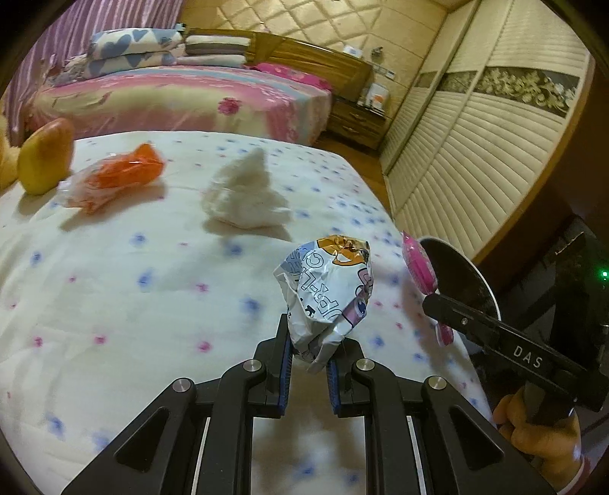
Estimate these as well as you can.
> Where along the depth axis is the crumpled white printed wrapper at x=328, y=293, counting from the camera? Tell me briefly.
8.8 cm.
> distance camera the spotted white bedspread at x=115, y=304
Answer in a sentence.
The spotted white bedspread at x=115, y=304 sits about 11.0 cm away.
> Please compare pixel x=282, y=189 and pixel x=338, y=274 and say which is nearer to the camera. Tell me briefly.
Going with pixel x=338, y=274.
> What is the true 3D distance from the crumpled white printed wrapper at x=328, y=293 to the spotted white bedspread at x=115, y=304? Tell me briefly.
Just about 13.4 cm.
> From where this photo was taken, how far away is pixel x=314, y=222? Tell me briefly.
Estimated at 23.2 cm.
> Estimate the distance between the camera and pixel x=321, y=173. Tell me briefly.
31.3 cm or so.
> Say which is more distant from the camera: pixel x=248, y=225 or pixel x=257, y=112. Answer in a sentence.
Pixel x=257, y=112 is the more distant one.
